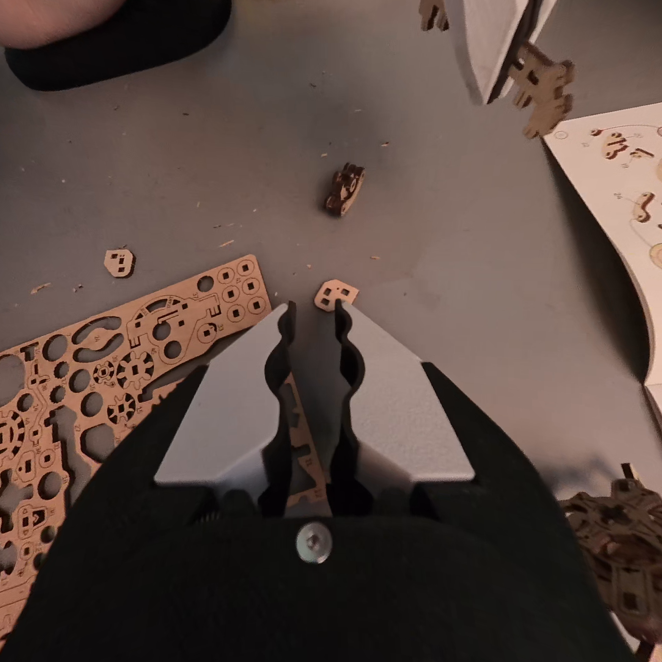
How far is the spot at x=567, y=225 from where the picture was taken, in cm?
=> Roughly 16.4 centimetres
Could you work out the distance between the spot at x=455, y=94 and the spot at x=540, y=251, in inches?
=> Roughly 4.5 inches
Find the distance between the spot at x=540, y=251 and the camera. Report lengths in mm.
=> Roughly 162 millimetres
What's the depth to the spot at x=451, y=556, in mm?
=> Roughly 49 millimetres
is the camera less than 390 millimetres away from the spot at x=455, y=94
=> Yes
